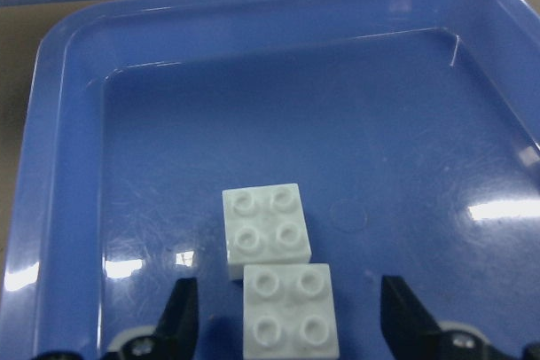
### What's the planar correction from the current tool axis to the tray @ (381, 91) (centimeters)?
5.7 centimetres right and 8.0 centimetres up

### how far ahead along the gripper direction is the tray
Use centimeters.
8.1 centimetres

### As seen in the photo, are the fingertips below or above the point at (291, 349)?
above

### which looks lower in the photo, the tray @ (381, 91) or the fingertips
the fingertips

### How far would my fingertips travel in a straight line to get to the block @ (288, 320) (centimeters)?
1.7 centimetres

